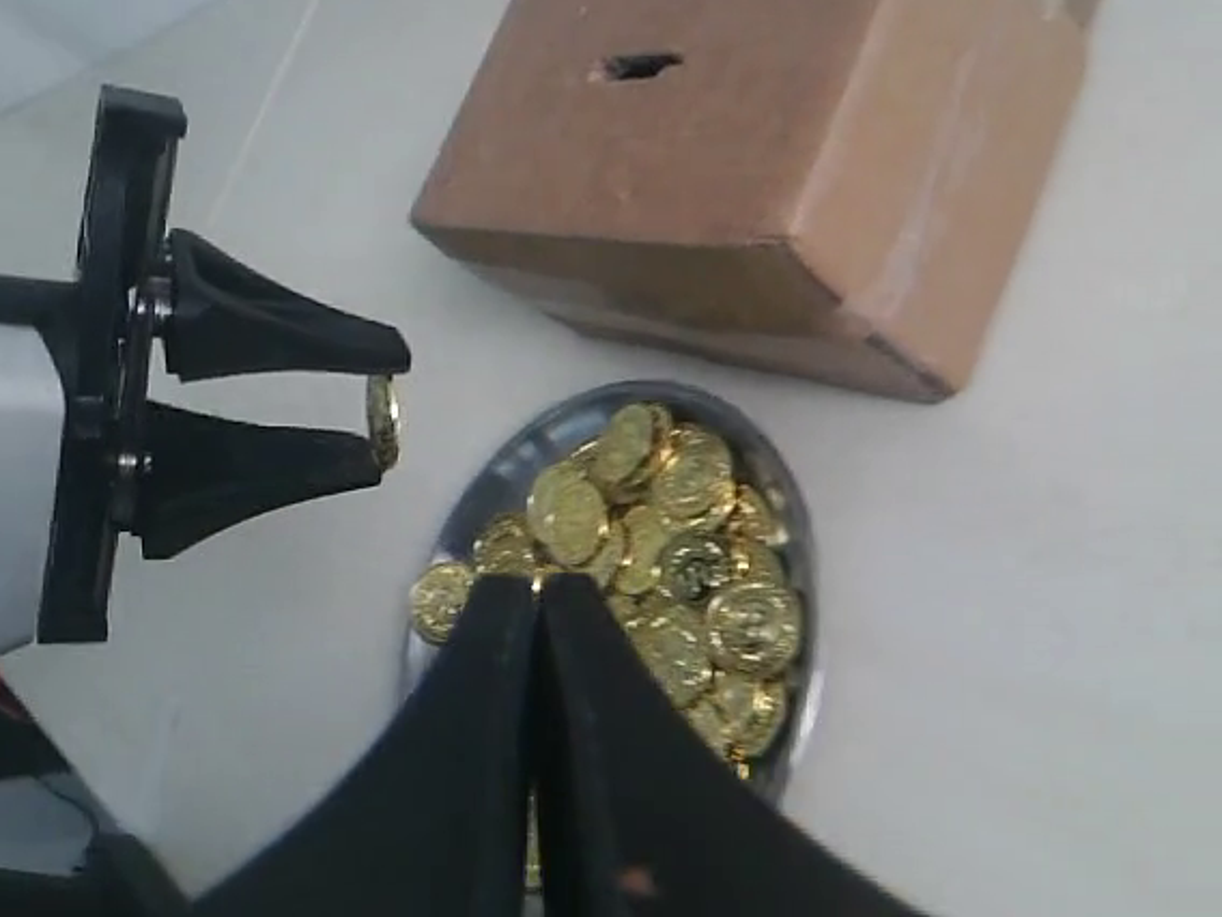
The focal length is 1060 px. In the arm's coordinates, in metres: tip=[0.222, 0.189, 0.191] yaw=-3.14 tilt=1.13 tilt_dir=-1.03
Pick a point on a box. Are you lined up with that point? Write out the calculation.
Box: pixel (756, 136)
Going straight down, the gripper lands at: (1188, 831)
Gap right in the image ≈ -0.032 m
Gap up in the image ≈ 0.172 m
Image right, in the arm's axes = (cos(yaw), sin(yaw)) = (cos(-3.14), sin(-3.14)) = (-1.000, -0.002)
Image up, in the arm's axes = (-sin(yaw), cos(yaw)) = (0.002, -1.000)
Move = gap right * image right + gap up * image up = -0.032 * (-1.000, -0.002) + 0.172 * (0.002, -1.000) = (0.032, -0.172) m
Target = tip + move = (0.222, 0.189) + (0.032, -0.172) = (0.254, 0.017) m
Length of the move = sqrt(0.032^2 + (-0.172)^2) = 0.175 m
Lined up (within 0.02 m)? 0.175 >= 0.02, so no
